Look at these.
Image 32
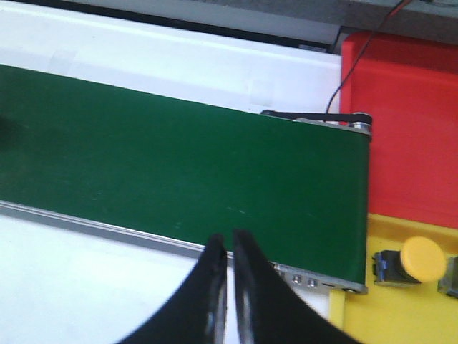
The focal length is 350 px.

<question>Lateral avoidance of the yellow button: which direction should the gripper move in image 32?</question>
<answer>left</answer>
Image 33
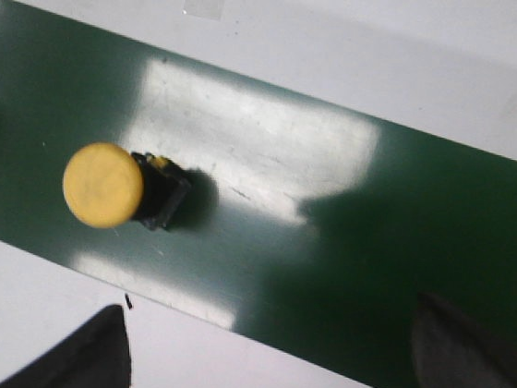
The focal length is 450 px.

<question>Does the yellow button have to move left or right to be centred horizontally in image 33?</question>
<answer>right</answer>
